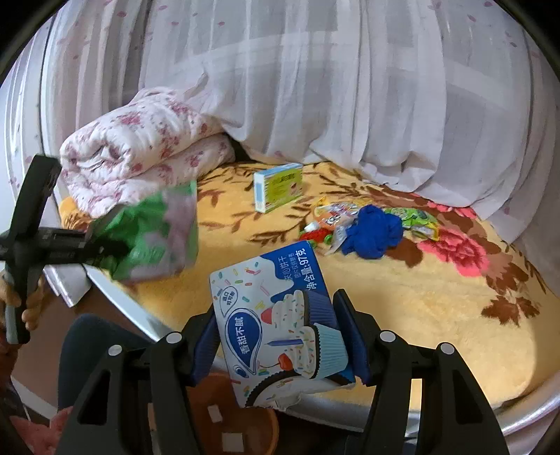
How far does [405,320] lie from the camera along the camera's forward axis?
22.9cm

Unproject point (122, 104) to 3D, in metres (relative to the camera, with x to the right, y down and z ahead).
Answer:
(-0.710, -0.617, 0.602)

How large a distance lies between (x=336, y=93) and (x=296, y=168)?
0.309 meters

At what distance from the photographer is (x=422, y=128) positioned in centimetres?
45.3

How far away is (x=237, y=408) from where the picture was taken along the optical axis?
1.432 ft

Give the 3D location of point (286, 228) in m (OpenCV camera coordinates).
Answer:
(0.010, -0.029, 0.433)

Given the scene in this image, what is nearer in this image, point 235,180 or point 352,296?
point 352,296

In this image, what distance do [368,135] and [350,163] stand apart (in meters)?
0.106

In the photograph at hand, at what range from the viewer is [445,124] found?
0.431 metres

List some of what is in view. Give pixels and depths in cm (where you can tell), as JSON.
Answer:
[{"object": "packet", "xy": [158, 235], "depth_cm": 19.3}, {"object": "small box", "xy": [278, 187], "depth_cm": 46.7}, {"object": "bin", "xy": [242, 431]}]

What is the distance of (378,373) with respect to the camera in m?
0.060

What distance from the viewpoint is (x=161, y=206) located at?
7.23 inches

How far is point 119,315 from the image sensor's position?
0.728 metres

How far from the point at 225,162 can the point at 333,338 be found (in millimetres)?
818

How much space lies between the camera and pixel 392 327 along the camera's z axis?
0.726ft

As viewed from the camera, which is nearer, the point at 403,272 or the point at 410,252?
the point at 403,272

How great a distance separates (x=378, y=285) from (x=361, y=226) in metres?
0.103

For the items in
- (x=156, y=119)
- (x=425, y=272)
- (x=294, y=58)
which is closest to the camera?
(x=425, y=272)
